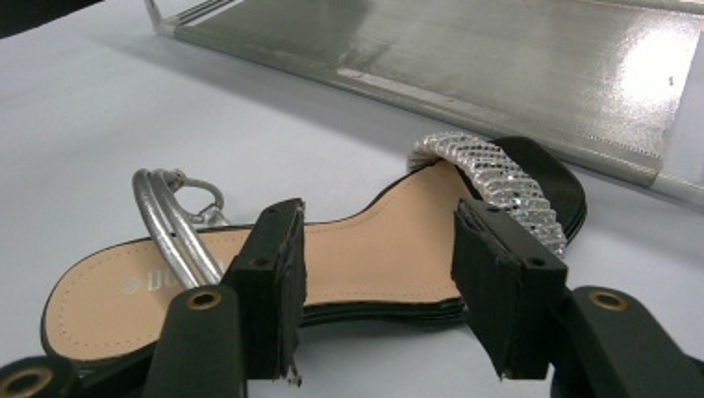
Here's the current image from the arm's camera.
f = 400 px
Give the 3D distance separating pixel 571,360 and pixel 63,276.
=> As the crow flies, pixel 571,360 to pixel 63,276 is 16 centimetres.
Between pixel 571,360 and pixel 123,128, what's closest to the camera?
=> Of the two, pixel 571,360 and pixel 123,128, the one nearest the camera is pixel 571,360.
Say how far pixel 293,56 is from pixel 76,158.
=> The vector from pixel 293,56 to pixel 76,158 has a length of 19 centimetres.
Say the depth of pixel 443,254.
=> The distance between the lens and pixel 443,254 is 19 centimetres.
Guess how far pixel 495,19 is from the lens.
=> The distance from the camera to pixel 495,19 is 38 centimetres.
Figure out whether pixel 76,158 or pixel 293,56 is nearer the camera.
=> Of the two, pixel 293,56 and pixel 76,158, the one nearest the camera is pixel 76,158.
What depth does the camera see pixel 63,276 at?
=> The z-distance from the camera to pixel 63,276 is 15 centimetres.
